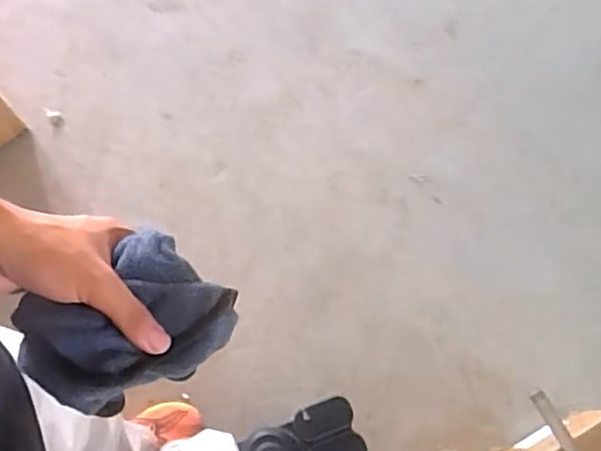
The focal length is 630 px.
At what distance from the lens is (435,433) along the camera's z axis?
53.47 inches

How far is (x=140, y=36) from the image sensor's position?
5.404 feet

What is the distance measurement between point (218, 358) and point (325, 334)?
23.9 centimetres

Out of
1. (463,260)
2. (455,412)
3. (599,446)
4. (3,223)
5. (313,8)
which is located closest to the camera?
(3,223)

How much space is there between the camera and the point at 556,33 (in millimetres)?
1737

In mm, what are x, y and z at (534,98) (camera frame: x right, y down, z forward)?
(602, -328, 1658)

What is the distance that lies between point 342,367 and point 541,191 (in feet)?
2.207

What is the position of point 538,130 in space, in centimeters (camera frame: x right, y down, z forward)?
(59.8, -24.0, 161.8)

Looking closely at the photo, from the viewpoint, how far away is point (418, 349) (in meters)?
1.418

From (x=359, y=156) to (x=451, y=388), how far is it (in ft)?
1.890

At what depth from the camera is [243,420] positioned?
4.377 ft

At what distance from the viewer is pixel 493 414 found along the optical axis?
1.374m

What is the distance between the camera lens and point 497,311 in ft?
4.897

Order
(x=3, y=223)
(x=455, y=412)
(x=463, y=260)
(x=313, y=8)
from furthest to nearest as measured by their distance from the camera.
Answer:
(x=313, y=8) > (x=463, y=260) > (x=455, y=412) > (x=3, y=223)

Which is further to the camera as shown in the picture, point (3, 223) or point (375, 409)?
point (375, 409)

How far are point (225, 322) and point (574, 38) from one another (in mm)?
1606

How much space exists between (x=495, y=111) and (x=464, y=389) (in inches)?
27.56

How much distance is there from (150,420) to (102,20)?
40.82 inches

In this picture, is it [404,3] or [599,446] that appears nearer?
[599,446]

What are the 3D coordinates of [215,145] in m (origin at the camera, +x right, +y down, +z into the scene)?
(-0.211, -0.199, 1.563)

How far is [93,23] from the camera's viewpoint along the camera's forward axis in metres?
1.655

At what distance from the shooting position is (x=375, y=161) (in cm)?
155.0

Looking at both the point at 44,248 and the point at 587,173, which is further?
the point at 587,173
